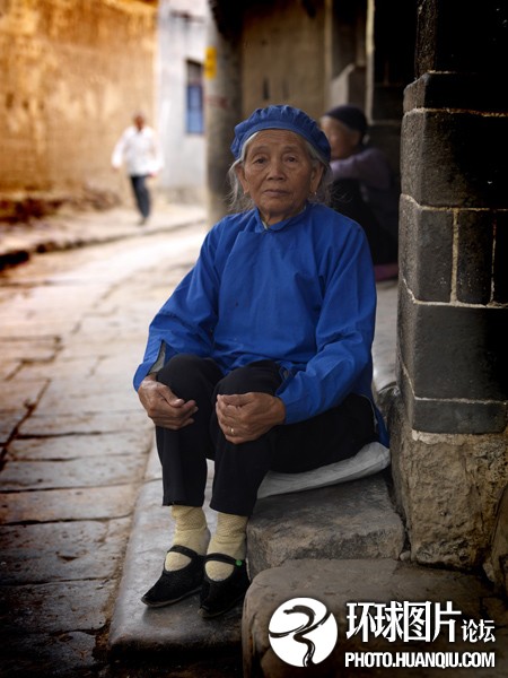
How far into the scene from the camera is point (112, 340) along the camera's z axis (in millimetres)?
5750

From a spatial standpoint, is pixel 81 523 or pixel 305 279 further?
pixel 81 523

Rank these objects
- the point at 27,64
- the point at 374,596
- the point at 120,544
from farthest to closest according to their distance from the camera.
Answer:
the point at 27,64, the point at 120,544, the point at 374,596

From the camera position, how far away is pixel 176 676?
2080 mm

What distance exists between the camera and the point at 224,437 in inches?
86.6

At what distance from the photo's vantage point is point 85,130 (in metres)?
16.0

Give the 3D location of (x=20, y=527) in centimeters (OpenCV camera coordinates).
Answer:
(-81, 66, 299)

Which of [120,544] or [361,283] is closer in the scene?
[361,283]

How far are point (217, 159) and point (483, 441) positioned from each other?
276 inches

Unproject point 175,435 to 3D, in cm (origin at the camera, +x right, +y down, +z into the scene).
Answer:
(-21, 26, 228)

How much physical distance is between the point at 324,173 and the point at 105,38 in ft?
49.0

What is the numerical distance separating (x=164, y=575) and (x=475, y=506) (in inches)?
33.7

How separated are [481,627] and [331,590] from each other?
35 cm

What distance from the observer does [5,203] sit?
1355 centimetres

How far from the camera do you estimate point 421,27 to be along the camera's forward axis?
6.91ft

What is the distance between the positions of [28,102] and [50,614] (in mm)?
13149

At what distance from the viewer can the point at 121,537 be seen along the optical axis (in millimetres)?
2920

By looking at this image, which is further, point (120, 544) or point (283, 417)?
point (120, 544)

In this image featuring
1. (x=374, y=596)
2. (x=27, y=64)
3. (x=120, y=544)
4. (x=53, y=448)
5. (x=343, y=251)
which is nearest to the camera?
(x=374, y=596)

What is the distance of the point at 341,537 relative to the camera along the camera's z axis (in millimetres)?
2188

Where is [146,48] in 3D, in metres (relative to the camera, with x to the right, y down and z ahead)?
(-2.23, -6.01, 17.73)

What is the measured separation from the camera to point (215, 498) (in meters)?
2.22

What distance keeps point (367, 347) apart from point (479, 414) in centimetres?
36
